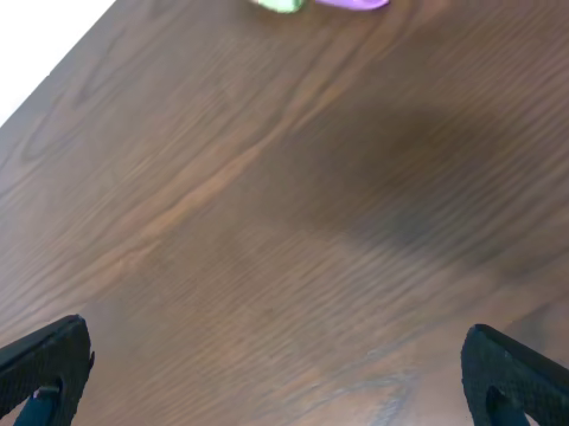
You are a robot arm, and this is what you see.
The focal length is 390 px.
Q: Depth check: is point 498,71 in front of point 21,240 from the camera's point of view?
[A] No [B] Yes
A: B
Q: I need to know which of point 375,271 and point 85,342 is farther from the camera.
[A] point 85,342 [B] point 375,271
A: B
Q: 0.11 m: is point 376,172 farther than that from the camera?
[A] No [B] Yes
A: B
Q: I need to know if point 296,262 is closer than 0.4 m to the camera.
[A] Yes [B] No
A: A
Q: Camera distance of point 61,90?
[A] 0.756 m [B] 0.474 m
A: B
